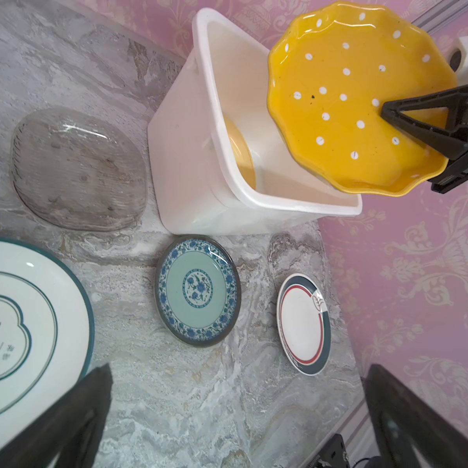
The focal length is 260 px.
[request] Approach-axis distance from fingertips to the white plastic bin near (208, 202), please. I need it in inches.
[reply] 8.8 in or so.
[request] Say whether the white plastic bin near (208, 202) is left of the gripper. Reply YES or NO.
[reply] YES
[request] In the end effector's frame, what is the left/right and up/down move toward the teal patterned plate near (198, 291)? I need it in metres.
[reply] The in-plane displacement from the gripper axis to the teal patterned plate near (198, 291) amounts to 0.056 m to the left and 0.166 m down.
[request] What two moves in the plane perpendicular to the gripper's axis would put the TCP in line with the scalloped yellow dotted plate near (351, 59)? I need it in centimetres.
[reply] It's 12.1 cm to the right and 11.3 cm up in the gripper's frame.
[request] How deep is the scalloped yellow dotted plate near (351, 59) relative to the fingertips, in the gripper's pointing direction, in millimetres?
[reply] It's 254 mm.
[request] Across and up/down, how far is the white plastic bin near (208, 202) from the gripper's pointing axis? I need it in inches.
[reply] In the gripper's frame, pointing the fingers straight at the white plastic bin near (208, 202) calls for a shift of 1.2 in to the left and 0.9 in down.
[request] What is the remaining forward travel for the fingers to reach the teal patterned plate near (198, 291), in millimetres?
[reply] 252 mm more.
